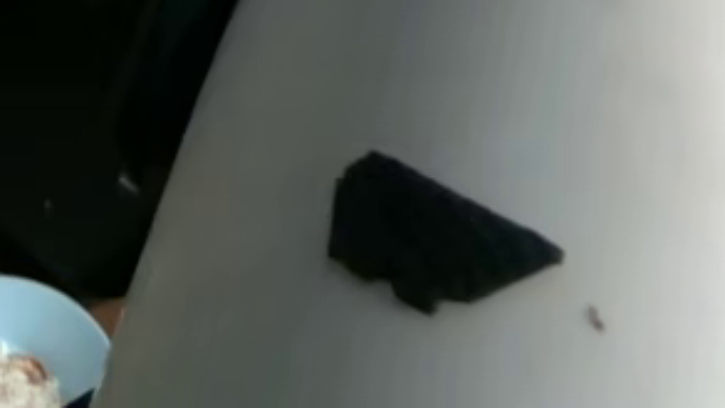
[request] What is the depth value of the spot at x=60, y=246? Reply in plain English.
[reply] Relative to the camera, the spot at x=60, y=246 sits at a depth of 50.6 cm.
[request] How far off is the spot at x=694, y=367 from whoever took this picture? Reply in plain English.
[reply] The range from the camera to the spot at x=694, y=367 is 6.4 cm.
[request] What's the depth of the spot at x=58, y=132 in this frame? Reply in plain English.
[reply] In this image, the depth of the spot at x=58, y=132 is roughly 54.1 cm.
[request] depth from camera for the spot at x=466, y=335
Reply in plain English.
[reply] The depth of the spot at x=466, y=335 is 6.3 cm.
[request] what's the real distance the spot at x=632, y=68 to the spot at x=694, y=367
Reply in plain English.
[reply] Between the spot at x=632, y=68 and the spot at x=694, y=367, the distance is 2.9 cm.
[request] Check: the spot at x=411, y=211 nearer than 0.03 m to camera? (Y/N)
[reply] N
